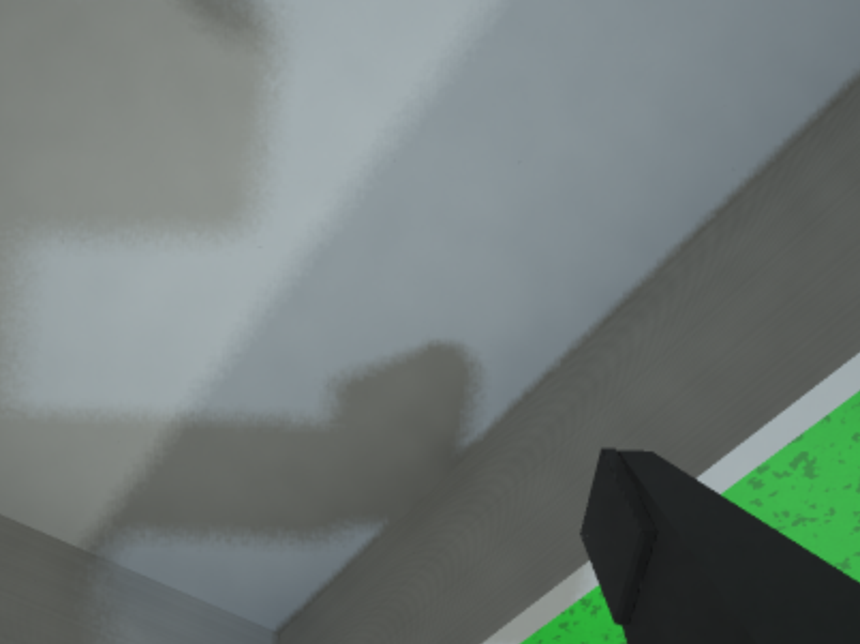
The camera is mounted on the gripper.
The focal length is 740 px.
1. You're trying to reach pixel (x=730, y=255). Move left or right?
right
2. What's the spacing between the jaw tips and the tray at pixel (x=311, y=219)? A rough figure will do.
around 6 cm
3. Along the gripper's pointing direction, would pixel (x=730, y=255) lie beyond a 2 cm advance?
yep
